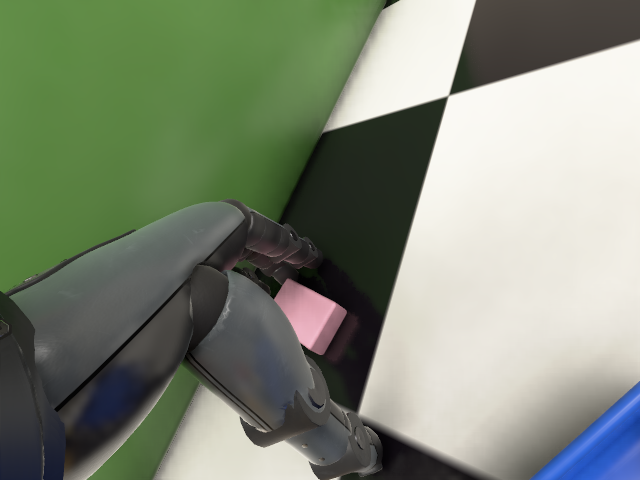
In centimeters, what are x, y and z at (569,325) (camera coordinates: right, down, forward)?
(9.9, 3.4, 12.1)

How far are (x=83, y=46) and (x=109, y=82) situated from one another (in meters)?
0.019

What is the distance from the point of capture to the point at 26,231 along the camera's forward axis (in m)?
0.152

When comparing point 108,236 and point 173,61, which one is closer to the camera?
point 108,236

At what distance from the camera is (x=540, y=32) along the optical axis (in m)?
0.218

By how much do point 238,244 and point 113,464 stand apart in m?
0.176

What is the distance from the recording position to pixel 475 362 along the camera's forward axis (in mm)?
133

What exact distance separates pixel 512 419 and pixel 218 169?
22.5 centimetres

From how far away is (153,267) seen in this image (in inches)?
2.81

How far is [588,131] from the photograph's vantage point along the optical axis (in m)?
0.159

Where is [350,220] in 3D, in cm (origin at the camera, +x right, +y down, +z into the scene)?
(2.3, -1.5, 22.7)

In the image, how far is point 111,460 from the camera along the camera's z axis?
7.12 inches

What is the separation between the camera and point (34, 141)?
154mm

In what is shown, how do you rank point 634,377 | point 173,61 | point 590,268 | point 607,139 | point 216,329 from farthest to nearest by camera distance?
point 173,61
point 607,139
point 590,268
point 634,377
point 216,329

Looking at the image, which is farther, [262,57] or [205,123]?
[262,57]

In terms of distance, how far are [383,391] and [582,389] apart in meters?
0.077

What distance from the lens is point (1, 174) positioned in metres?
0.146

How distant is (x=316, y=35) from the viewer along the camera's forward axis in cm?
31.0

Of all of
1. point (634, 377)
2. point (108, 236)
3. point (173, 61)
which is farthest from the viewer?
point (173, 61)

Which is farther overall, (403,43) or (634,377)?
(403,43)

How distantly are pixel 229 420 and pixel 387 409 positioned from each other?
0.108 metres

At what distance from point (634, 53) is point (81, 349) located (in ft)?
0.891

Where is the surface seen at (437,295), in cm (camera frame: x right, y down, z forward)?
(6.1, 2.9, 15.9)
